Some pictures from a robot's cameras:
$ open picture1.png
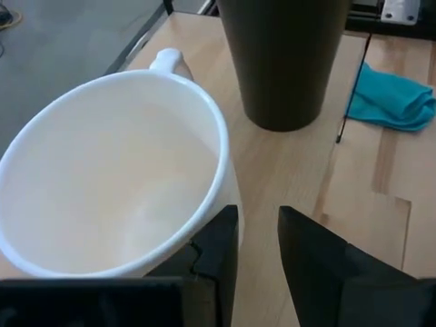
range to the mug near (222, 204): 10.4 cm
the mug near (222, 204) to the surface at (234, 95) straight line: 14.8 cm
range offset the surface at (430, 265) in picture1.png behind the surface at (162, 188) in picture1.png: 10.6 cm
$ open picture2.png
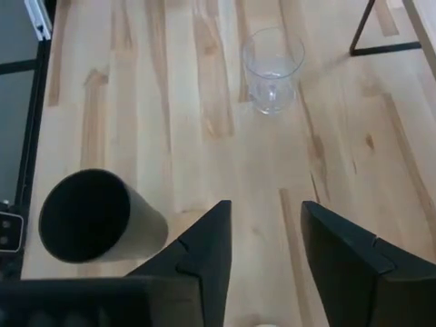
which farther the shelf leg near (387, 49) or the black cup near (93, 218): the shelf leg
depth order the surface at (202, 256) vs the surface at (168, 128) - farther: the surface at (168, 128)
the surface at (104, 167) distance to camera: 41.0 cm
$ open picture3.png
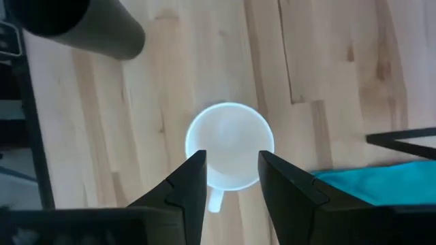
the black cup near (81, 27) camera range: 18.4 cm
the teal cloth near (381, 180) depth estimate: 28.7 cm
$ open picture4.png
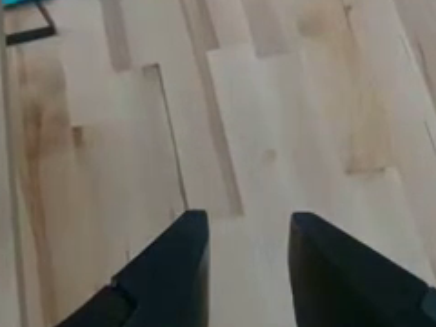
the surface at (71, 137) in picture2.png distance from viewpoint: 43.4 cm
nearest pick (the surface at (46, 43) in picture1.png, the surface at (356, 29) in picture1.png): the surface at (356, 29) in picture1.png
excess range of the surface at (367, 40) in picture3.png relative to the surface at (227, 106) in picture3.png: 6.8 cm
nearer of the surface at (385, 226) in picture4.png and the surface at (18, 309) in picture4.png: the surface at (18, 309) in picture4.png
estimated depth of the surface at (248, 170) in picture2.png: 37.9 cm
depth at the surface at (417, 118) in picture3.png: 28.5 cm
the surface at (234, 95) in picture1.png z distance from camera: 23.5 cm
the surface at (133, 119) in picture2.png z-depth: 43.1 cm
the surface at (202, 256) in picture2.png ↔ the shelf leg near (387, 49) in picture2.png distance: 46.7 cm
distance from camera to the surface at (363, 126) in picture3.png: 29.2 cm
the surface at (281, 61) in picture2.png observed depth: 43.0 cm
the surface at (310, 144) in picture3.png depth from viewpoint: 29.9 cm
